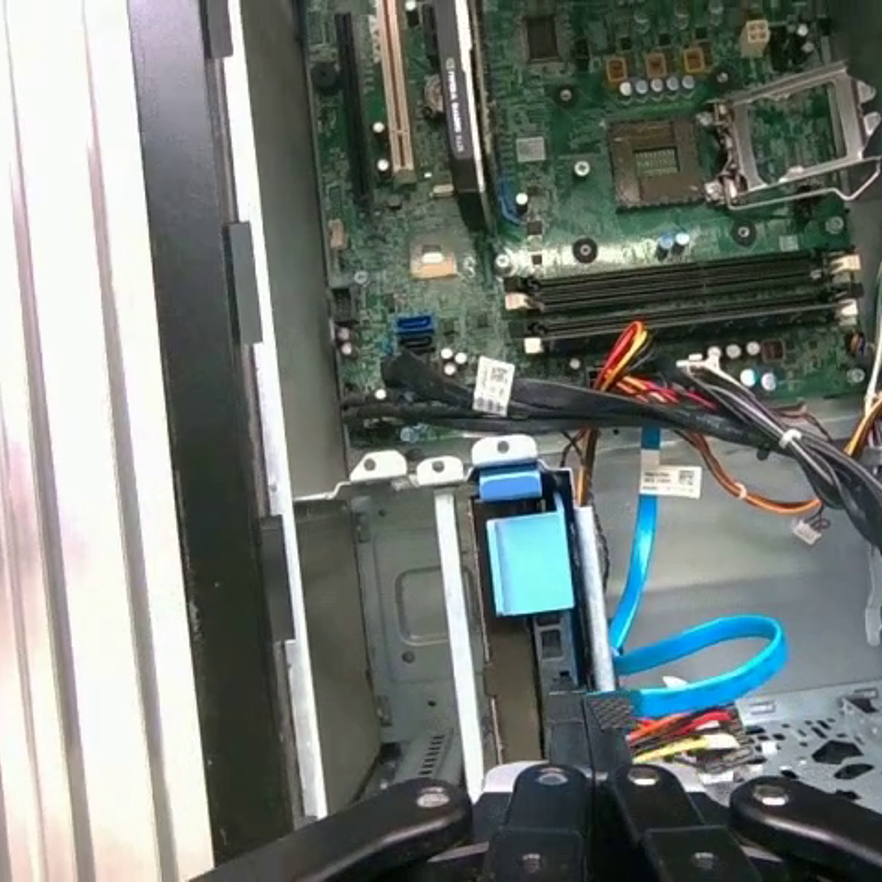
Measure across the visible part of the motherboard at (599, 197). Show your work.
Actual size ≈ 23.8 cm
Opposite edges: (323, 211), (841, 185)
Apparent size = √((841 - 323)² + (211 - 185)²) = 519 px
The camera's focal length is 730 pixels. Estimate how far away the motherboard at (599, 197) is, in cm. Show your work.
Distance from the camera = focal length × actual size / apparent size = 730 × 23.8 / 519 = 33.5 cm
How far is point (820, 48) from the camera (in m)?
0.343
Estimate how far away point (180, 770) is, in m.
0.350
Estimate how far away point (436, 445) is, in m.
0.346
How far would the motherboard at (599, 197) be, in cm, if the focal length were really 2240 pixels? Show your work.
Distance from the camera = focal length × actual size / apparent size = 2240 × 23.8 / 519 = 102.7 cm
